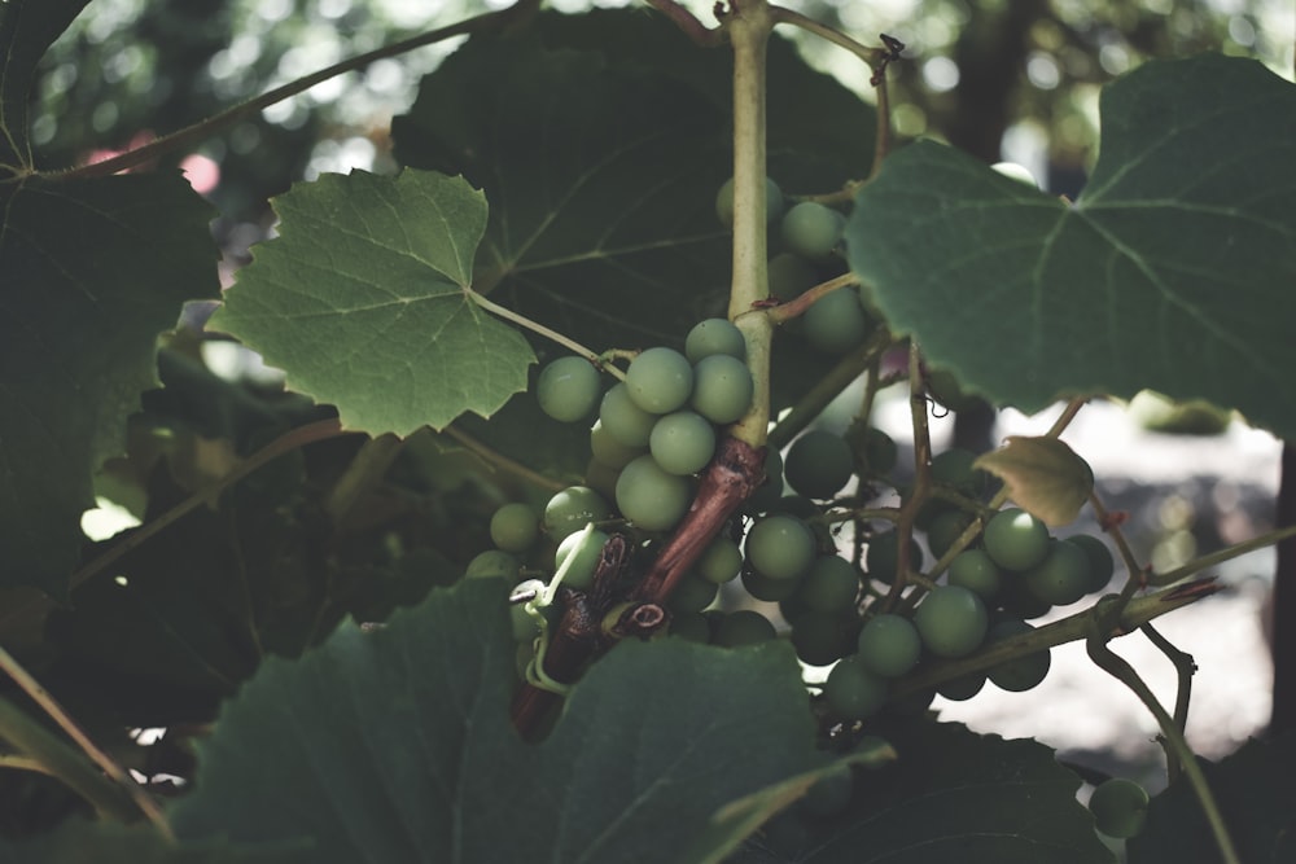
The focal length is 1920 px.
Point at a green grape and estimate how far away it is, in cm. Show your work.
Location: (652, 495)
Endpoints: (621, 470), (681, 518)
Size in the image = sqrt((681 - 621)**2 + (518 - 470)**2) = 77 px
True size ~ 1.4 cm
Distance from the camera = focal length * true size / size in the image = 1920 * 1.4 / 77 = 34.9 cm
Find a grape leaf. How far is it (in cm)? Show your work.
Location: (377, 302)
Endpoints: (274, 204), (509, 395)
Size in the image = sqrt((509 - 274)**2 + (395 - 204)**2) = 303 px
True size ~ 5.8 cm
Distance from the camera = focal length * true size / size in the image = 1920 * 5.8 / 303 = 36.8 cm
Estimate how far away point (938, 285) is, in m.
0.316
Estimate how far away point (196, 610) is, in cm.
42.5
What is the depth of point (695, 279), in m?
0.454
